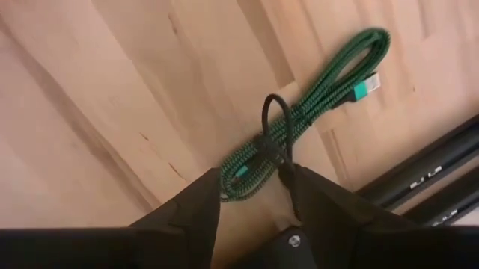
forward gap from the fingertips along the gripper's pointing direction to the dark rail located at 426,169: 9.2 cm
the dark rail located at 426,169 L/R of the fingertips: right
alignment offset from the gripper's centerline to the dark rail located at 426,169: right by 15.5 cm and down by 4.6 cm
